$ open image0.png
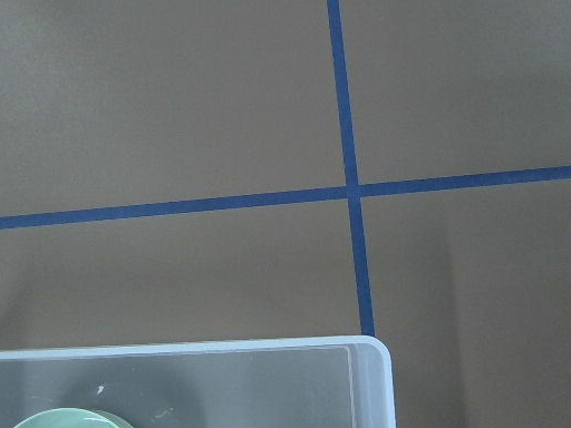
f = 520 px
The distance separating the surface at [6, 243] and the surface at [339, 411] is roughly 0.295 m.
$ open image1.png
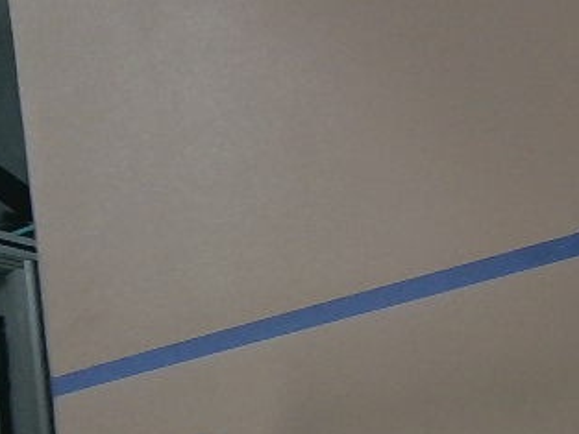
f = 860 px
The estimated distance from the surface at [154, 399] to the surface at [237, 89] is 0.159 m.
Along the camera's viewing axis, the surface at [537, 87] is 0.378 m out.
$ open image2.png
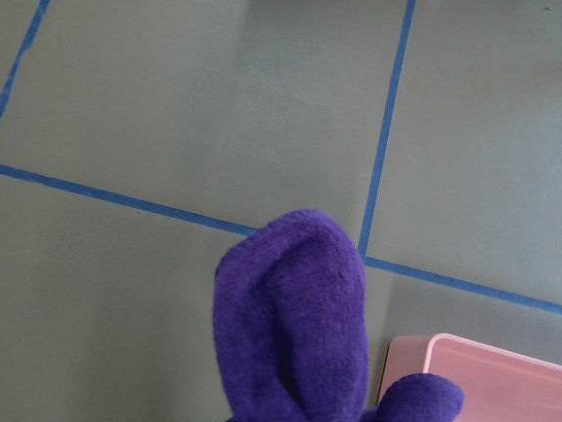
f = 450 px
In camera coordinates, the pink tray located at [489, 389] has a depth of 0.478 m.
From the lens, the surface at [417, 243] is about 0.500 m away.
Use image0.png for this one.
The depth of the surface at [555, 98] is 0.412 m.
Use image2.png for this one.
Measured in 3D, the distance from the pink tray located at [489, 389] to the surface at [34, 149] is 0.536 m.
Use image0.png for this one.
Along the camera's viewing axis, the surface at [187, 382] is 0.394 m out.
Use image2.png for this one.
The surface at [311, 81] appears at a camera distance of 0.517 m.
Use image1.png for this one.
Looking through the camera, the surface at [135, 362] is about 0.436 m away.
